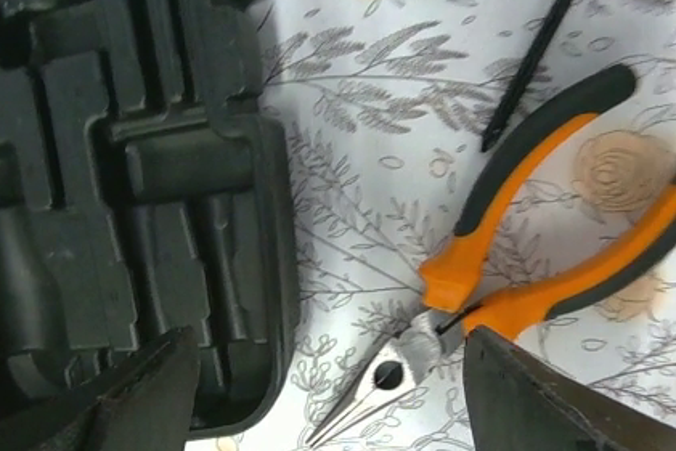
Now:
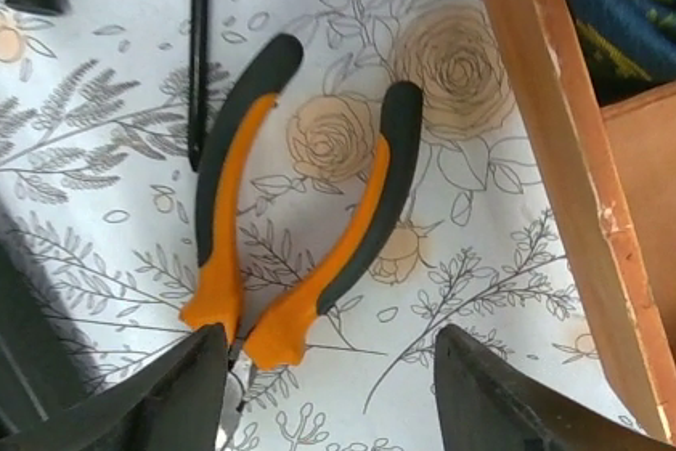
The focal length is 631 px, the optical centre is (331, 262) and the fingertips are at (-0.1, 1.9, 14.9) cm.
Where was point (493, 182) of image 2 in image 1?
out of view
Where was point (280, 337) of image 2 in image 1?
[502, 325]
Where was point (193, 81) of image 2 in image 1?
[520, 74]
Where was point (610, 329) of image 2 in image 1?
out of view
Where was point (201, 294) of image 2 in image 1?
[446, 259]
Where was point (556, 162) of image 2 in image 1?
out of view
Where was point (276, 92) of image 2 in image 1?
[597, 114]
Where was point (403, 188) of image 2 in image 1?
[670, 242]
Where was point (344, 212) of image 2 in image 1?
[597, 241]
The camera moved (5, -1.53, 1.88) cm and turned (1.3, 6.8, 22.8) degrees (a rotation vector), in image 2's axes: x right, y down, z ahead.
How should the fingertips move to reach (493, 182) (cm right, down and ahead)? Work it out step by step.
In image 1: out of view, so can't triangulate
Estimated depth: about 18.9 cm
Right of the camera = (x - centre x) * depth / focal length = (493 - 331) * 18.9 / 631 = 4.9 cm
Down from the camera = (y - centre y) * depth / focal length = (182 - 262) * 18.9 / 631 = -2.4 cm
From the fingertips = (right, down, depth) - fingertips = (4.9, -2.4, 18.9) - (-0.1, 1.9, 14.9) = (5.0, -4.3, 4.0) cm
Between the fingers? no
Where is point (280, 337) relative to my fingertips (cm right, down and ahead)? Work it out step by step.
In image 1: (502, 325)
Lens distortion: small
Without the rotation = (502, 325) rotated by (-1.3, -6.8, -22.8) degrees = (439, 282)
Disparity in x = 439 - 280 = 159 px
Pixels from centre = 439 - 331 = 108 px
Depth = (focal length * move right - pixels from centre * move ahead) / disparity = (631 * 5 - 108 * 1.88) / 159 = (3155 - 203.04) / 159 = 2951.96 / 159 = 18.6 cm
Right of the camera = (x - centre x) * depth / focal length = (280 - 331) * 18.6 / 631 = -1.5 cm
Down from the camera = (y - centre y) * depth / focal length = (337 - 262) * 18.6 / 631 = 2.2 cm
From the fingertips = (right, down, depth) - fingertips = (-1.5, 2.2, 18.6) - (-0.1, 1.9, 14.9) = (-1.4, 0.3, 3.7) cm
Between the fingers? no
